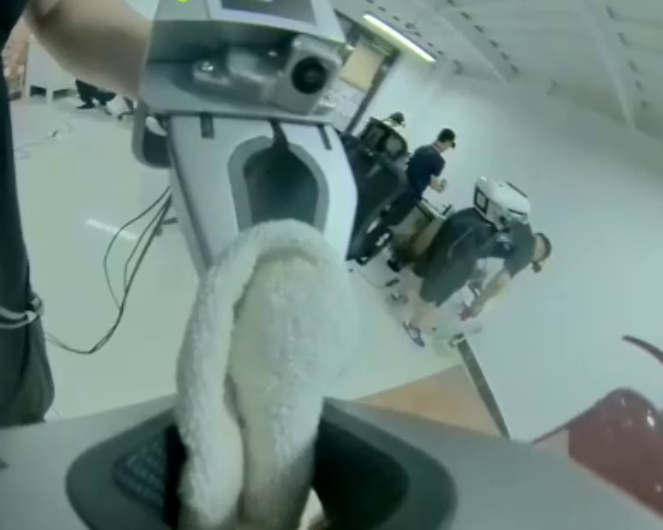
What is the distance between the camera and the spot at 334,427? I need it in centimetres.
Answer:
8
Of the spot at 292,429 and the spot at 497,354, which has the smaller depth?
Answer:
spot at 292,429
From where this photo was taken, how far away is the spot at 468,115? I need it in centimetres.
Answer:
320
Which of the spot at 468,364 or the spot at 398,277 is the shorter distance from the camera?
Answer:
spot at 468,364
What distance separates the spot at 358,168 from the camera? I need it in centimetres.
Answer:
136
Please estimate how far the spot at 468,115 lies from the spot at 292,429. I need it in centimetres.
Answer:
421
